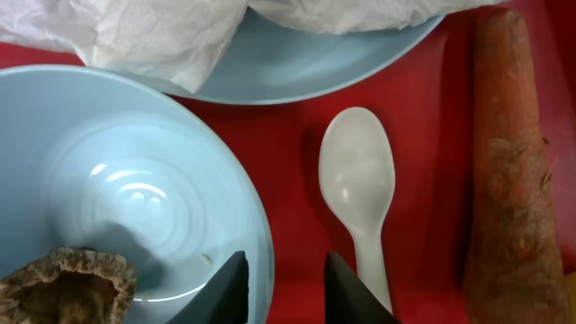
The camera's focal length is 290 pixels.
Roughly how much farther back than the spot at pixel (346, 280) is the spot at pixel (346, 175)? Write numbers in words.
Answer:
Fifty-two millimetres.
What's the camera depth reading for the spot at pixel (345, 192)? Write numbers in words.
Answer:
One hundred twenty-six millimetres.
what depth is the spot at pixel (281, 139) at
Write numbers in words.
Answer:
One hundred twenty-nine millimetres.
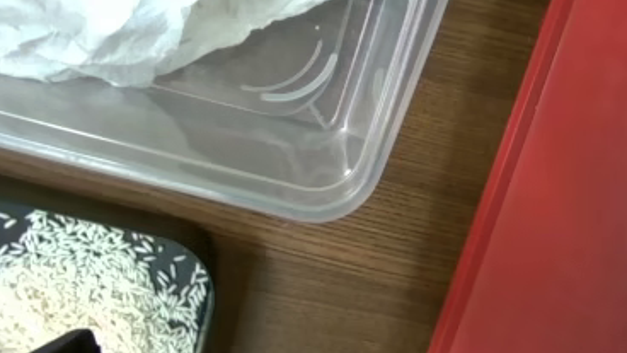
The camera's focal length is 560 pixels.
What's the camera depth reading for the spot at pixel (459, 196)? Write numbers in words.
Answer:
Two hundred sixty-one millimetres.
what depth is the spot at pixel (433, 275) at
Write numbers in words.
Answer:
Two hundred seventy-one millimetres.
